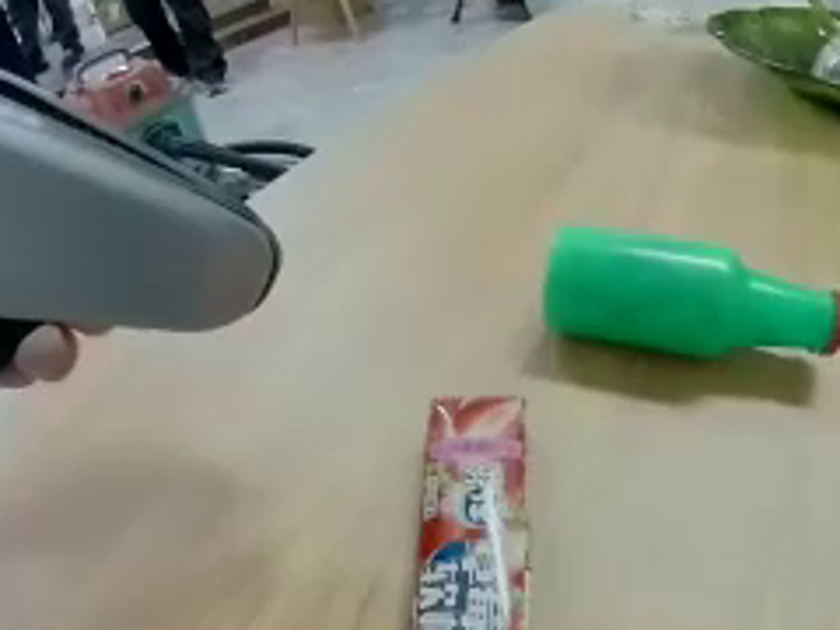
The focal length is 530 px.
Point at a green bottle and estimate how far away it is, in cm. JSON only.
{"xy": [684, 295], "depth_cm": 14.9}
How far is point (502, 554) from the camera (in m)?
0.119
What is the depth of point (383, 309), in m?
0.200
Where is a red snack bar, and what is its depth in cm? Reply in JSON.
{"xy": [467, 533], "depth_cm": 12.2}
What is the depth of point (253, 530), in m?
0.142
